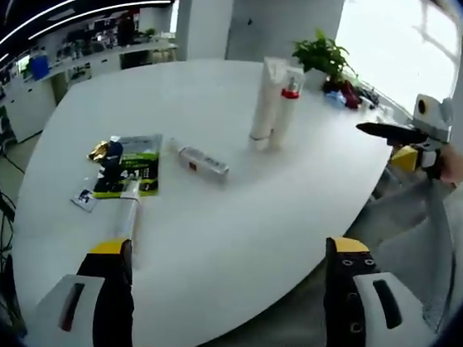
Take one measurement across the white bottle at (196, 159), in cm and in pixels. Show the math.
Physical span: about 3.4 cm
Opposite edges: (192, 170), (201, 151)
Span in pixels = sqrt((201 - 192)^2 + (170 - 151)^2) = 21 px
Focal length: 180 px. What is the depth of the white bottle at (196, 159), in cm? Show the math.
Distance from the camera = focal length * physical span / span in pixels = 180 * 3.4 / 21 = 29.1 cm
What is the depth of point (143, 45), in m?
2.050
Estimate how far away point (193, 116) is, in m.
0.429
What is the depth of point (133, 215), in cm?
19.3
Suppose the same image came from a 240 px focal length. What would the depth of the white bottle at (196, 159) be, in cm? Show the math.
Distance from the camera = focal length * physical span / span in pixels = 240 * 3.4 / 21 = 38.9 cm
